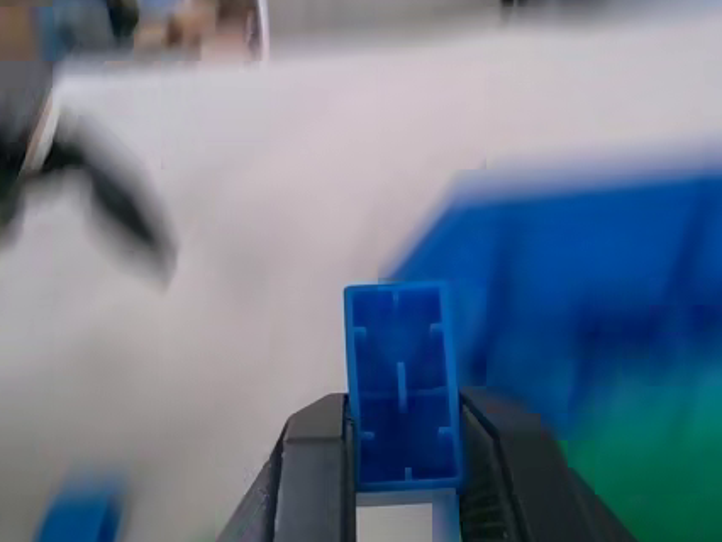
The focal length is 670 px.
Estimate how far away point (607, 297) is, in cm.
29.5
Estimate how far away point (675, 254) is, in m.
0.29
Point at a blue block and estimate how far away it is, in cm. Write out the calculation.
Location: (402, 368)
Opposite edges: (350, 389), (457, 383)
Apparent span = sqrt((457 - 350)^2 + (389 - 383)^2) = 107 px
Actual span ≈ 1.5 cm
Depth = focal length * actual span / apparent span = 670 * 1.5 / 107 = 9.4 cm
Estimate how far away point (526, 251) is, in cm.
27.3
